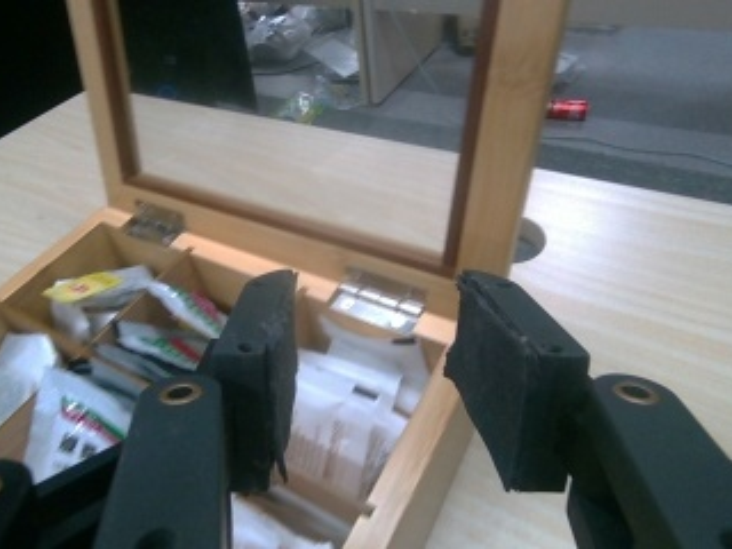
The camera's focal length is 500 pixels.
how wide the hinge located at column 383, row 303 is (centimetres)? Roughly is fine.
2

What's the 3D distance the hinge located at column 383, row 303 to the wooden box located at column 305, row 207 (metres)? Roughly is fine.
0.06

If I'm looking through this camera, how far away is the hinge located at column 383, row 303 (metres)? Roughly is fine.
0.21

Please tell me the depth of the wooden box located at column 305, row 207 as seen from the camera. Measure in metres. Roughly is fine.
0.23

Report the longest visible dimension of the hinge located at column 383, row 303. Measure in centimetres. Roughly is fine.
4

